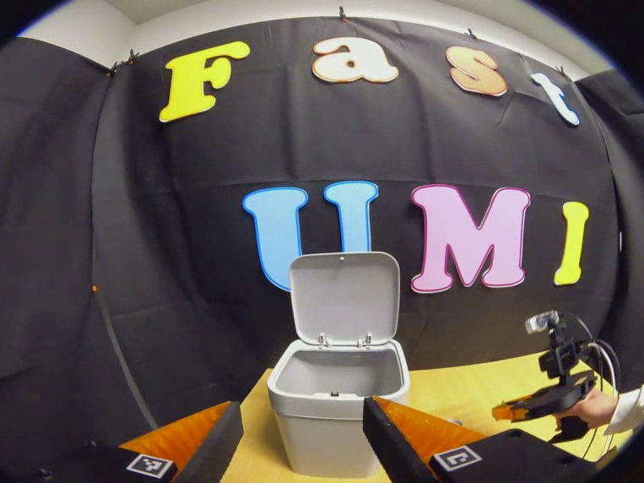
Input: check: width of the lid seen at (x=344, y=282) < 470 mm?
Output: yes
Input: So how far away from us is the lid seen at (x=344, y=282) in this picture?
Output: 46.5 cm
